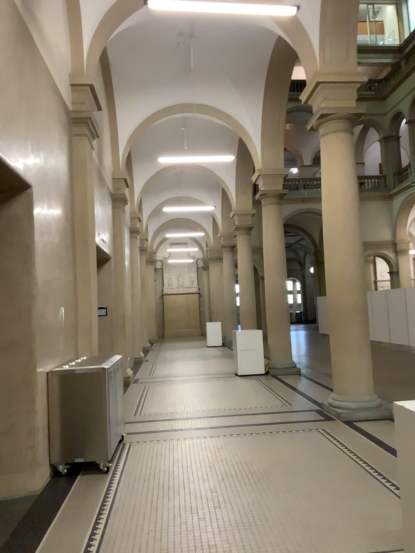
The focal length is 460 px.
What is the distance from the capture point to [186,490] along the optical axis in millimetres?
3822

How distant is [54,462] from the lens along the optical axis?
433 centimetres

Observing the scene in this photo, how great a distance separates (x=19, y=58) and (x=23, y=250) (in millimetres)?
1625

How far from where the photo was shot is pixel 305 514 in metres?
3.31

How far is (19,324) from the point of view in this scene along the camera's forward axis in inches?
160

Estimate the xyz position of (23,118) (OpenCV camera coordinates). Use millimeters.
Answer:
(-1575, -1333, 3924)

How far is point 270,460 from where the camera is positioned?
4.42 metres

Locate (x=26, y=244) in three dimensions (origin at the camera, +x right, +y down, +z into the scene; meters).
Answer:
(-1.64, -0.28, 4.14)

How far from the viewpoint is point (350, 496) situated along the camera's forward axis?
3.54 m

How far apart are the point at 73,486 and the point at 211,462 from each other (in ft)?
4.19

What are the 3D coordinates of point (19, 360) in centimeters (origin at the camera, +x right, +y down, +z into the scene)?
(-167, 76, 407)

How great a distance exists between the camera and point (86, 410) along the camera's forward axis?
4441 mm

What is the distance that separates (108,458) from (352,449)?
244 centimetres

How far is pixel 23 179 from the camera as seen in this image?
402 cm

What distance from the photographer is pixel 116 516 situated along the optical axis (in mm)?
3445
